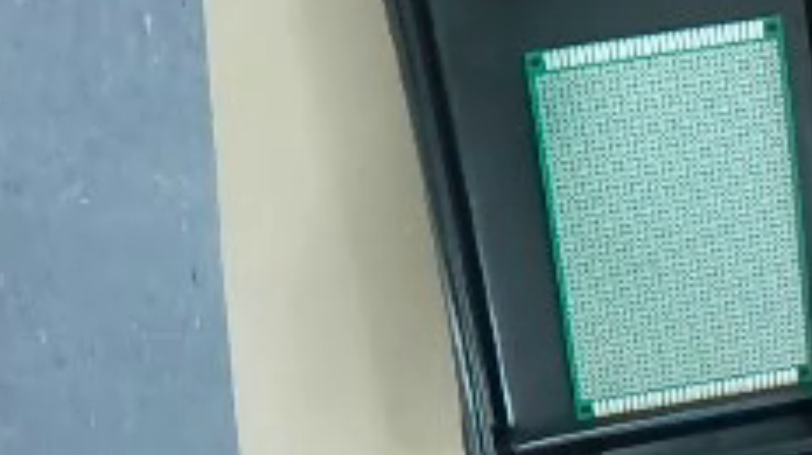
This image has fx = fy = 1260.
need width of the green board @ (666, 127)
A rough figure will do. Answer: 3 in.
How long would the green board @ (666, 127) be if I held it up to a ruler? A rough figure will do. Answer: 5 in.
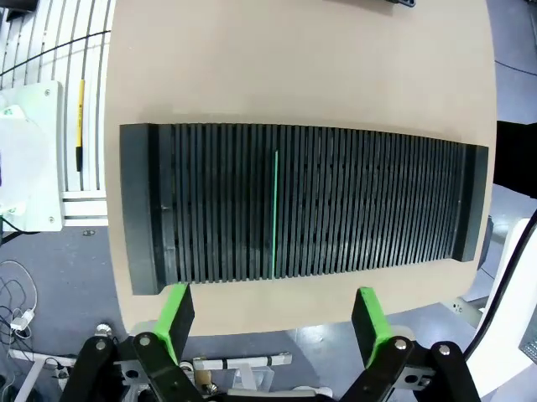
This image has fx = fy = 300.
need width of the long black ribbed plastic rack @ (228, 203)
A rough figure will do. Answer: 7 in.
